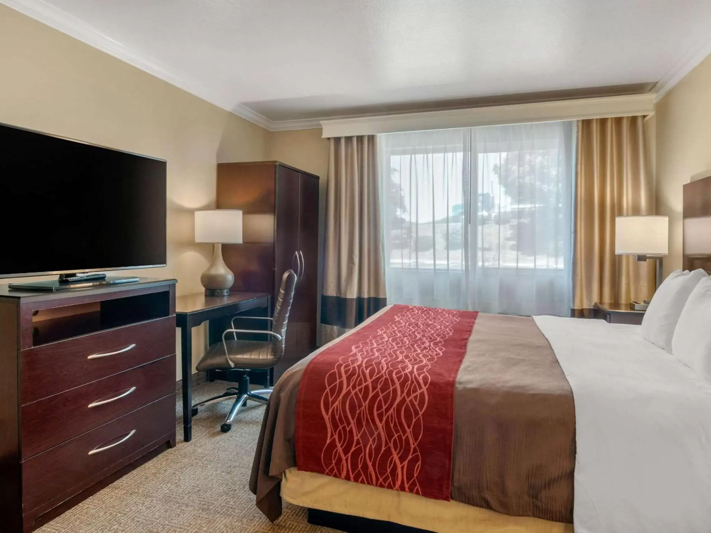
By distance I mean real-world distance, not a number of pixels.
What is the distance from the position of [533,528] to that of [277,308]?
189 centimetres

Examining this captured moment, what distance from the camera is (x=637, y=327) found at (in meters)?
2.86

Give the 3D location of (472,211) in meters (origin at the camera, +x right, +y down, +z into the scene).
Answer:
(1.13, -0.53, 4.28)

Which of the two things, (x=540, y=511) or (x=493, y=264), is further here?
(x=493, y=264)

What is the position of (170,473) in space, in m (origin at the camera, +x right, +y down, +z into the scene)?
(-0.97, 1.09, 2.29)

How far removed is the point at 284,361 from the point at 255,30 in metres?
2.89

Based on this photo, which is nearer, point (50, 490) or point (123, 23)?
point (50, 490)

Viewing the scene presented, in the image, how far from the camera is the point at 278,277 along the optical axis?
3819 millimetres

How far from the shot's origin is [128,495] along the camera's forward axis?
208 cm

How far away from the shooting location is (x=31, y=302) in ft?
5.70

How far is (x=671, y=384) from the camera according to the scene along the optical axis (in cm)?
166

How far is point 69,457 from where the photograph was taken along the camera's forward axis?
1.93 meters

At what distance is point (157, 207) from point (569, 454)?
2.50 meters

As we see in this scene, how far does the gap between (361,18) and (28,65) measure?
1.86 metres

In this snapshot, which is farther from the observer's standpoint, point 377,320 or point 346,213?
point 346,213

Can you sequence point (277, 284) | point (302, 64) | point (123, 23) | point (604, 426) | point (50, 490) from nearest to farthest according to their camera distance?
1. point (604, 426)
2. point (50, 490)
3. point (123, 23)
4. point (302, 64)
5. point (277, 284)

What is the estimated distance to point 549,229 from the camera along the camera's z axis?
4082 millimetres

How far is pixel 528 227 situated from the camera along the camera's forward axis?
4125 mm

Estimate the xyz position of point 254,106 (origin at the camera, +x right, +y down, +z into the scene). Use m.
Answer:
(-0.98, -1.55, 4.23)

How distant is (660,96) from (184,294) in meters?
4.23

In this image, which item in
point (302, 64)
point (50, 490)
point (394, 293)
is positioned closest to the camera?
point (50, 490)

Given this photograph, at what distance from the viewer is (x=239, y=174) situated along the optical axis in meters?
3.90

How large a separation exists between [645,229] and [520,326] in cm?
133
